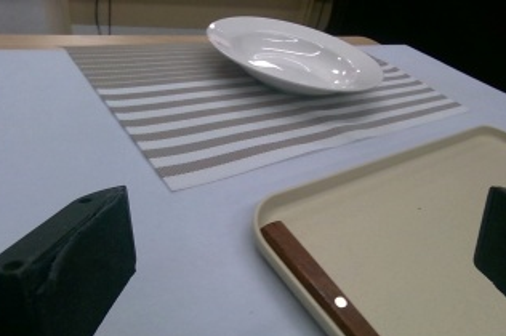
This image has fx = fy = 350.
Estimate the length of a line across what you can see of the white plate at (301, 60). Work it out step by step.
Real size: about 20.3 cm
Opposite edges: (207, 29), (377, 86)
Apparent size = sqrt((377 - 207)^2 + (86 - 29)^2) = 179 px
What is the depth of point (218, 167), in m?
0.261
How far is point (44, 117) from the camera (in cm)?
26.1
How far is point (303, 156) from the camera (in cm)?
30.1
